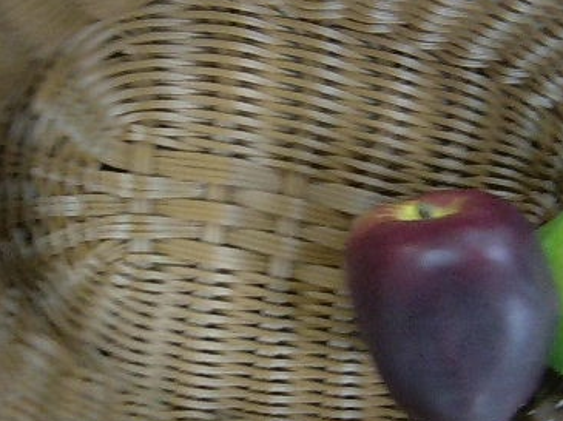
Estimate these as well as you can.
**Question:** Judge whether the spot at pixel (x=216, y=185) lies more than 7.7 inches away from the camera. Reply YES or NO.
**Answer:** YES

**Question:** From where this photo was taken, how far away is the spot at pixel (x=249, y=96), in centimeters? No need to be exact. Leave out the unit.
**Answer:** 28

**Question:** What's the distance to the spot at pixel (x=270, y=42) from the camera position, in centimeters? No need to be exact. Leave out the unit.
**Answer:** 28

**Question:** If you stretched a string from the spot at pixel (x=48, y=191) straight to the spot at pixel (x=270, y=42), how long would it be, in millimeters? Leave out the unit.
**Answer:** 103

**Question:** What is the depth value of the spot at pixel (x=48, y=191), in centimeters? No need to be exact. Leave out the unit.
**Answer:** 26

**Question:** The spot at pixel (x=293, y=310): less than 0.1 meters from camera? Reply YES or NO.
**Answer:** NO

